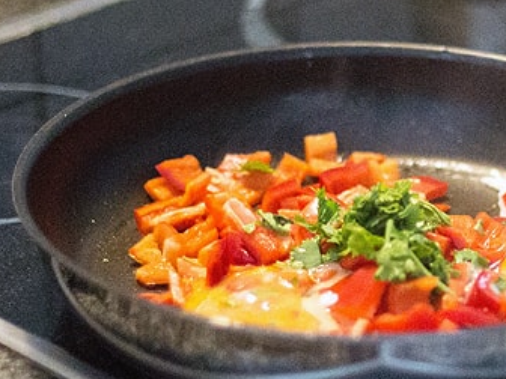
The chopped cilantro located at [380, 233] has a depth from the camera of 777 mm.
